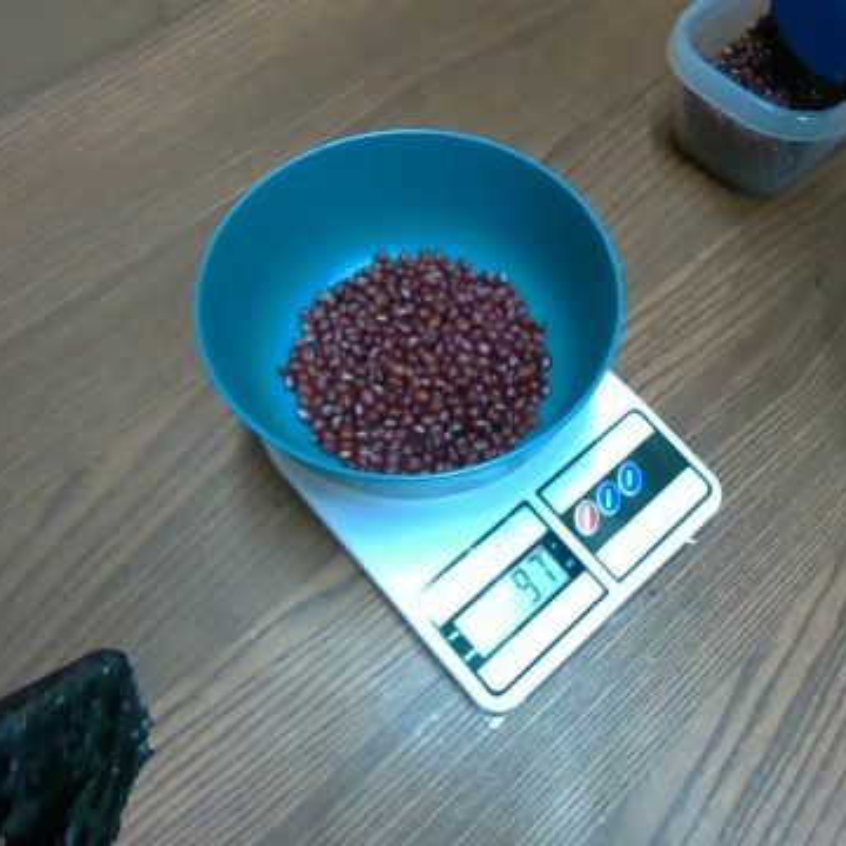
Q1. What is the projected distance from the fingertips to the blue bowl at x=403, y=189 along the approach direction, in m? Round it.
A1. 0.30 m

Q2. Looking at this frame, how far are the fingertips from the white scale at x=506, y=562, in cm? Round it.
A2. 24 cm

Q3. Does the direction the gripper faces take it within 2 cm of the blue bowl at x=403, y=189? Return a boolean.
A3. false

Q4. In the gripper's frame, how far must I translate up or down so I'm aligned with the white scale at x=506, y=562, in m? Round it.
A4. down: 0.13 m

